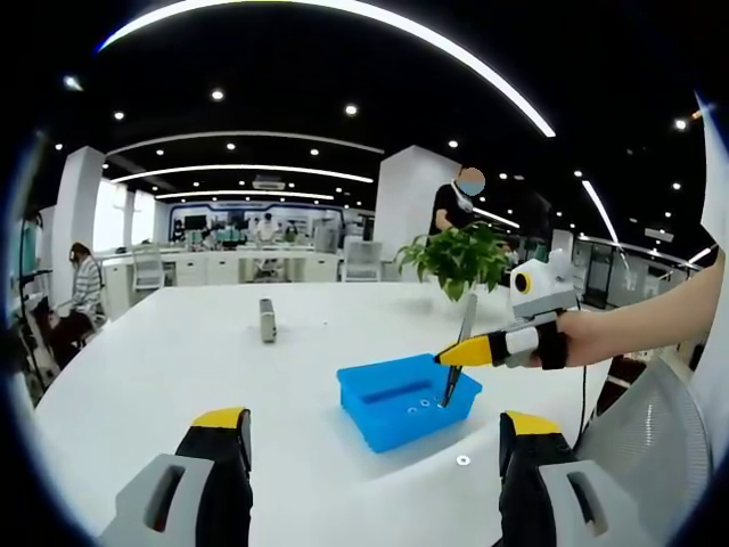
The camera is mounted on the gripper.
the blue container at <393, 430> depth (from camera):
225 mm
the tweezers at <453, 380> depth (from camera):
210 mm
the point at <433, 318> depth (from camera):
753 mm
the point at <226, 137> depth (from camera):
2715 mm
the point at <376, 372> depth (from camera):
332 mm
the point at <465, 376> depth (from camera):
314 mm
